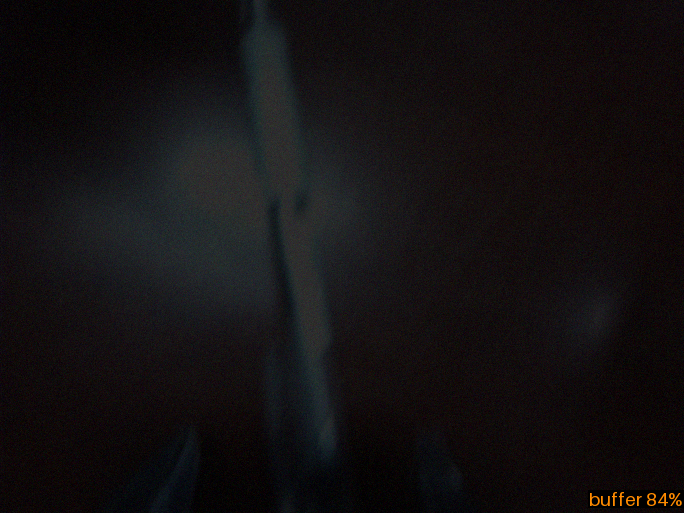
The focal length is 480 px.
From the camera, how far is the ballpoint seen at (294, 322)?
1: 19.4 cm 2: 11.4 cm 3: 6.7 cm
2: 11.4 cm
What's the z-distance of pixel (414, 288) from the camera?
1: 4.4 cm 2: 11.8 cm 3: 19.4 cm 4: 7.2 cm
2: 11.8 cm
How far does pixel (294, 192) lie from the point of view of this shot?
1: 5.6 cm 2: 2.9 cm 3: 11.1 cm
3: 11.1 cm
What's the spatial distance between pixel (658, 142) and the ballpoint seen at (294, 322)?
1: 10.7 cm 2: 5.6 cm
1: 10.7 cm
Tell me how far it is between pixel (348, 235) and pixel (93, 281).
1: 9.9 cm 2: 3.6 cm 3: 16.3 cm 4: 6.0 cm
4: 6.0 cm
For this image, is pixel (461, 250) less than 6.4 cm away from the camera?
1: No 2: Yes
1: No
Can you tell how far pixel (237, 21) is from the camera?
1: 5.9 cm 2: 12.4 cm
2: 12.4 cm
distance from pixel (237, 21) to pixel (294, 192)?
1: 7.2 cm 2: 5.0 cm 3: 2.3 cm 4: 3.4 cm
2: 5.0 cm
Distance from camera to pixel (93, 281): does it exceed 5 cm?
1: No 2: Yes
2: Yes
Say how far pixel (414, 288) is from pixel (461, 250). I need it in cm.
1.5 cm
